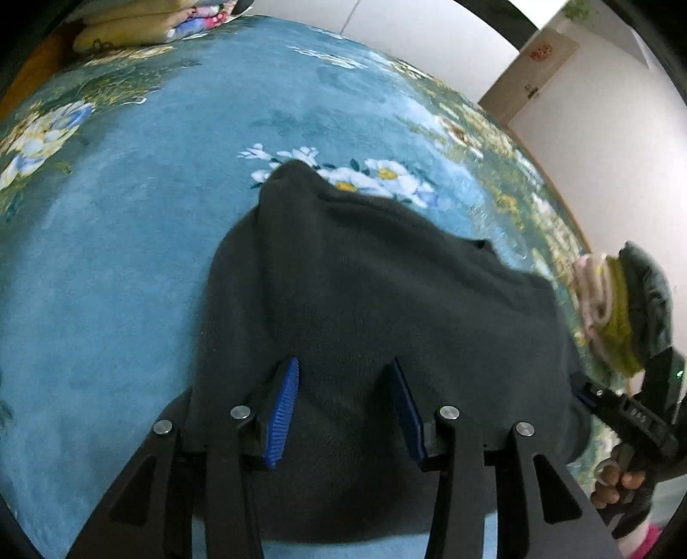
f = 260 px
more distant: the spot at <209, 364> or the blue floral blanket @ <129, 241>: The blue floral blanket @ <129, 241>.
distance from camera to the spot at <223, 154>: 21.5 cm.
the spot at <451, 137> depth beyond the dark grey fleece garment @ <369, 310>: 33.8 cm.
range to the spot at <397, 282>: 14.9 cm.
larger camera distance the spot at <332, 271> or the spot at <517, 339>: The spot at <517, 339>.
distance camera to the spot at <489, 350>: 15.5 cm.
